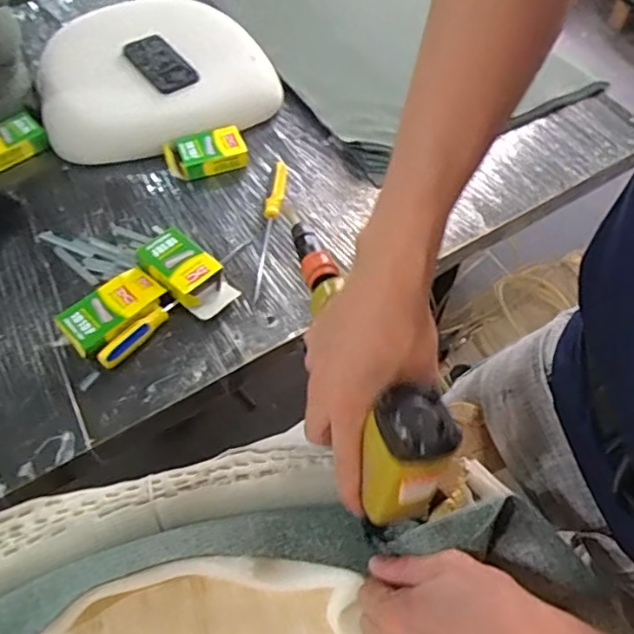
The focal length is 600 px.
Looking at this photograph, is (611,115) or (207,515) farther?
(611,115)

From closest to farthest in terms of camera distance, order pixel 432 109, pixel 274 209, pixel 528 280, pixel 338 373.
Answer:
pixel 432 109 → pixel 338 373 → pixel 274 209 → pixel 528 280

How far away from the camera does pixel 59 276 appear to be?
3.077 feet

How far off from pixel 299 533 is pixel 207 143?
79.1cm

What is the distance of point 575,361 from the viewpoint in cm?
42.9

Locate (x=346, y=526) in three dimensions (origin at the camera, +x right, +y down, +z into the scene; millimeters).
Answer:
(21, 153, 438)

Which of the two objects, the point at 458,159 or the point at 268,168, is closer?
the point at 458,159

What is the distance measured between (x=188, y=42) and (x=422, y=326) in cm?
101.4

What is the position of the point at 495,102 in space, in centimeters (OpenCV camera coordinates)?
(9.9, -11.9, 33.3)

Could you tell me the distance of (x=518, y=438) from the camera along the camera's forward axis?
19.46 inches

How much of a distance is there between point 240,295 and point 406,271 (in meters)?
0.58

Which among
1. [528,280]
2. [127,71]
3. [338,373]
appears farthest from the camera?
[528,280]

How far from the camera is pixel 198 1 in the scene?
131.0 centimetres

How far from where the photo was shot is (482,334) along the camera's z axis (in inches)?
55.94

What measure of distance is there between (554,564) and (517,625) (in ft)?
0.26

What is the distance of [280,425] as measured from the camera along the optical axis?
1632 millimetres

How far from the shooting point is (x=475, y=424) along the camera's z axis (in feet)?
1.78

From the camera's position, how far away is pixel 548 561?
38.2cm

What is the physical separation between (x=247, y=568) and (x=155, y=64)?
39.15 inches

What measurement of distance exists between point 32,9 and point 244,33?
1.848 feet

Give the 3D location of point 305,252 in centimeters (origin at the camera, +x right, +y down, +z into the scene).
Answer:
(-1.0, -5.4, 50.5)

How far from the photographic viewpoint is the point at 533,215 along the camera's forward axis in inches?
42.45

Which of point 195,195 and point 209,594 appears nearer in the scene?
point 209,594
